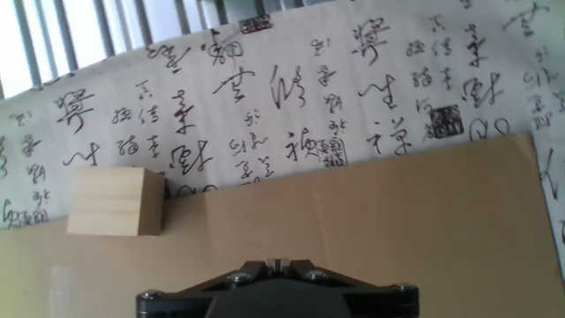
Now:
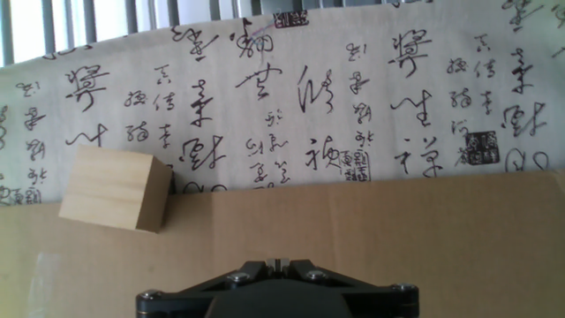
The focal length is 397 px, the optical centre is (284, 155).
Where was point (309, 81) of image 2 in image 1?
[280, 79]
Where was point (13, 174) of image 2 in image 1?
[19, 198]
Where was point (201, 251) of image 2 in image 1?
[201, 247]
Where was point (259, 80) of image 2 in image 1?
[234, 84]
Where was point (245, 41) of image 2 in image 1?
[216, 50]
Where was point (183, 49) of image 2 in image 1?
[159, 65]
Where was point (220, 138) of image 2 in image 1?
[205, 142]
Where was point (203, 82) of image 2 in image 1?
[182, 92]
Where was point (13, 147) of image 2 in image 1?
[15, 174]
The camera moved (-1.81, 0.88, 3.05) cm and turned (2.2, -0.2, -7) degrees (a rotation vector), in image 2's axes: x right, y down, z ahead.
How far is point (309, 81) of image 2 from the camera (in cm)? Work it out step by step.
Same point in image 1: (280, 79)
Lens distortion: small
Without the rotation = (280, 79) rotated by (-2.2, 0.2, 7) degrees = (290, 95)
Shift in x = 290 - 309 = -19 px
Pixels from centre = 290 - 284 = 6 px
Depth = (focal length · move right - pixels from centre · move ahead) / shift = (397 · (-1.81) - 6 · 3.05) / (-19) = (-718.57 - 18.3) / (-19) = -736.87 / (-19) = 38.8 cm
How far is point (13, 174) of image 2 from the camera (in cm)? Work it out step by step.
Same point in image 1: (19, 198)
Lens distortion: small
Without the rotation = (19, 198) rotated by (-2.2, 0.2, 7) degrees = (16, 181)
Shift in y = 181 - 174 = 7 px, too small to triangulate
Depth by eye ≈ 37.1 cm
